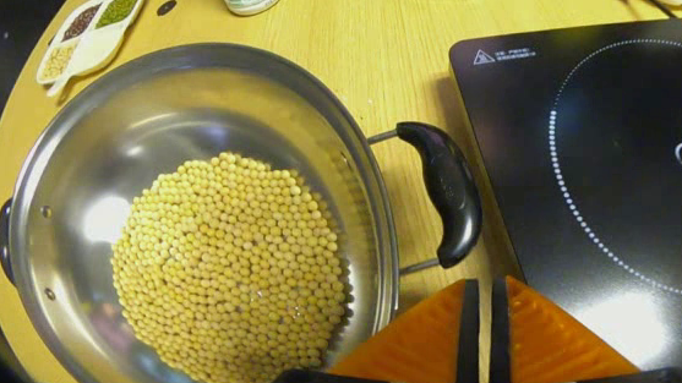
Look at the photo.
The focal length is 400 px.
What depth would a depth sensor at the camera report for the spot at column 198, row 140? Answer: 274 mm
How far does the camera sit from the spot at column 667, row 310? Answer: 136 mm
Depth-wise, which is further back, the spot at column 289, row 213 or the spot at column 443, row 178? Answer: The spot at column 289, row 213
